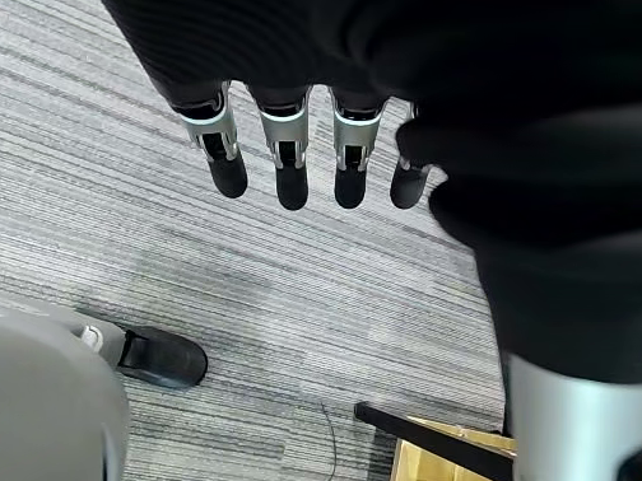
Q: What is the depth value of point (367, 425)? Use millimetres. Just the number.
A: 595
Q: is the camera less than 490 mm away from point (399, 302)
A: No.
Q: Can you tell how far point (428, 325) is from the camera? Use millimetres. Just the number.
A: 674
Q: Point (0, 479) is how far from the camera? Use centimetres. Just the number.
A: 10.6
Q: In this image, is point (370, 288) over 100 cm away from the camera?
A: No.
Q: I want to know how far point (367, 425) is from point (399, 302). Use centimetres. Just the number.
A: 20.5
